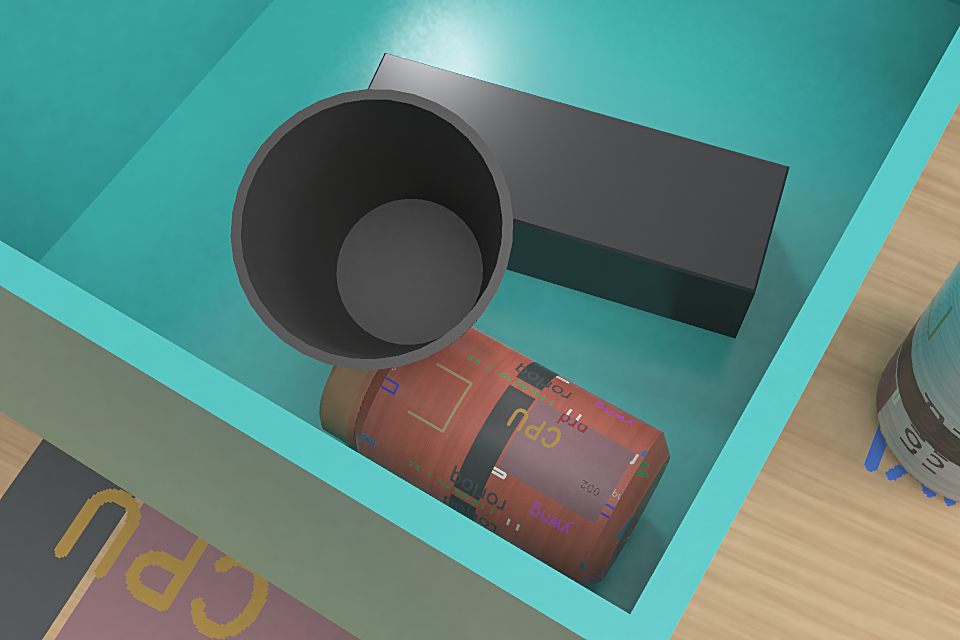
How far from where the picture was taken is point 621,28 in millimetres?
580

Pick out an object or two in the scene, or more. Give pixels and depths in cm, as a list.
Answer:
- block (617, 200): 49.0 cm

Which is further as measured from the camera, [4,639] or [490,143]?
[490,143]

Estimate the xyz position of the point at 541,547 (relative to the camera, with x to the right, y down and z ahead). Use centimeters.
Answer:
(2.1, 7.6, 42.4)

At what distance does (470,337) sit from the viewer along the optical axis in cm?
44.4

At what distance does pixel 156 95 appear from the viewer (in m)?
0.537

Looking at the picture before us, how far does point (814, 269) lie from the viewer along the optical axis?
1.716ft

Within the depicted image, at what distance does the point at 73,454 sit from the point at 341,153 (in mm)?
174

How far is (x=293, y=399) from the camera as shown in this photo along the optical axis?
493 mm

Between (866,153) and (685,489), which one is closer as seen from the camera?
(685,489)

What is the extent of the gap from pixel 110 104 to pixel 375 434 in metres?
0.185

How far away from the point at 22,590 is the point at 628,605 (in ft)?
0.723

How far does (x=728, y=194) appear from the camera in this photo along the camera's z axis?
49.2 centimetres

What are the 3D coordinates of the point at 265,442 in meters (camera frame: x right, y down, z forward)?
(-0.052, 0.030, 0.306)

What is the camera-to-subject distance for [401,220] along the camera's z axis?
436 mm

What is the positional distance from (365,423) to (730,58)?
257 millimetres

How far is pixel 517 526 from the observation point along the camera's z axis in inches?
16.72

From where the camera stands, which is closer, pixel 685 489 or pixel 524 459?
pixel 524 459
